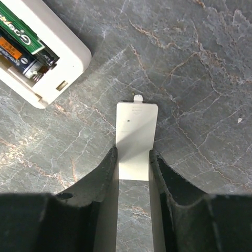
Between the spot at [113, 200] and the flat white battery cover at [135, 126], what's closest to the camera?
The spot at [113, 200] is closest.
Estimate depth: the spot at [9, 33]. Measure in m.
Estimated at 0.098 meters.
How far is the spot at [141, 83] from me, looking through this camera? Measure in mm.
About 125 millimeters from the camera.
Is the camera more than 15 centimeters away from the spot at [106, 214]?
no
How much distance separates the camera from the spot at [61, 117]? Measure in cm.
It's roughly 14.0 centimeters from the lens.
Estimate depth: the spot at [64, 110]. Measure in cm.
About 13.7 centimeters.
